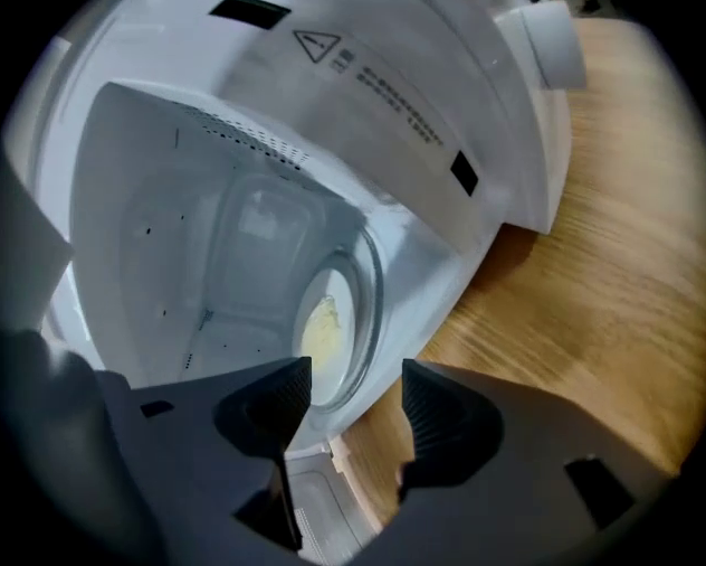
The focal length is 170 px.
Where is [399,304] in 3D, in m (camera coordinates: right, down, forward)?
(0.034, 0.016, 0.122)

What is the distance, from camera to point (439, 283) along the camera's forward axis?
0.341 ft

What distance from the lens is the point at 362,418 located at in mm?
175

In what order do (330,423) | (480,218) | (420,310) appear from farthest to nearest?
1. (330,423)
2. (420,310)
3. (480,218)

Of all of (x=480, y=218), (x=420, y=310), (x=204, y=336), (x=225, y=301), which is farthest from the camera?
(x=225, y=301)

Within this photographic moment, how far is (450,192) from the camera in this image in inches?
2.58

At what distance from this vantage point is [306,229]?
0.888ft

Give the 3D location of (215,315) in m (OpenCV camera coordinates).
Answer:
(-0.280, 0.068, 0.285)

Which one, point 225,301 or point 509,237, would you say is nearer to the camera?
point 509,237

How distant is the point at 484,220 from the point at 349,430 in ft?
0.89

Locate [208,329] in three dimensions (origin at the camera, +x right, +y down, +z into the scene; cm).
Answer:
(-28.0, 9.1, 26.4)

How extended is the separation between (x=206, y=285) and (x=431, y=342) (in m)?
0.37

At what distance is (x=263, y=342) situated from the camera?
0.29 meters

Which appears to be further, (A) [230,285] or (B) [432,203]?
(A) [230,285]

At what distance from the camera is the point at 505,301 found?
0.322 ft

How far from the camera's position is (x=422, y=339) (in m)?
0.12

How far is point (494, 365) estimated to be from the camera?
0.09 m

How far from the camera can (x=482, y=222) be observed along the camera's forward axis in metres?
0.08

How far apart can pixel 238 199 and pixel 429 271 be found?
30.3 centimetres

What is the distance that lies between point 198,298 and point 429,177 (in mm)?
379

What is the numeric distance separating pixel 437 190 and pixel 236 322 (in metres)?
0.38

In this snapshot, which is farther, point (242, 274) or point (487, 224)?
point (242, 274)

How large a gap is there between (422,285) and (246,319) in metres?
0.33
